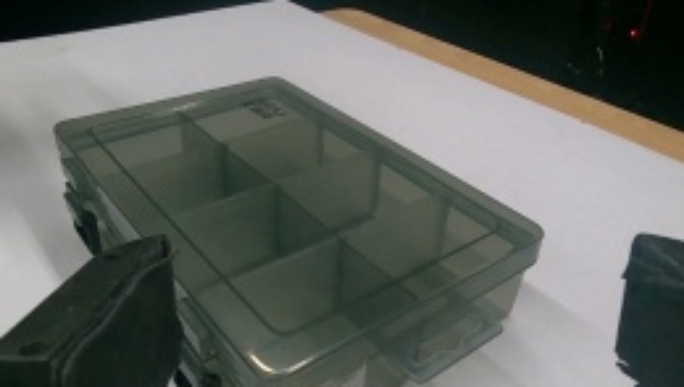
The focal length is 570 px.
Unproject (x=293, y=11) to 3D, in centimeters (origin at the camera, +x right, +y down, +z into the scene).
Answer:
(-5.4, -20.0, 64.5)

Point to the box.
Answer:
(290,240)

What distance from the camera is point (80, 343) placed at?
63mm

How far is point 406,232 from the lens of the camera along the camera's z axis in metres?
0.232

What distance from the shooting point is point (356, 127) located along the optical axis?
0.308 m

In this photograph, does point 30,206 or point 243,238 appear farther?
point 30,206

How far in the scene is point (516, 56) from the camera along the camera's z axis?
162.6cm

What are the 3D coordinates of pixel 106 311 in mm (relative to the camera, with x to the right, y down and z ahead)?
(-29, 15, 69)

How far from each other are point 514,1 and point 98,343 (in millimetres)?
1649

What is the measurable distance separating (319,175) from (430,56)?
0.354m

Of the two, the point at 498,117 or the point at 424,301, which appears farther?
the point at 498,117

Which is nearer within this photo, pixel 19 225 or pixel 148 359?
pixel 148 359

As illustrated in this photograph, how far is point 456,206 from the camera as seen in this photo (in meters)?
0.250

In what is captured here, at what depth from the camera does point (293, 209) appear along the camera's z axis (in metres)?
0.256

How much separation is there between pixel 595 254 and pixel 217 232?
0.194 metres

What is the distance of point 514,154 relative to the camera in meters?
0.387

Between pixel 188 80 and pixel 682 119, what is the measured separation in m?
1.548

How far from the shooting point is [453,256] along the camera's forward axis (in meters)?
0.218
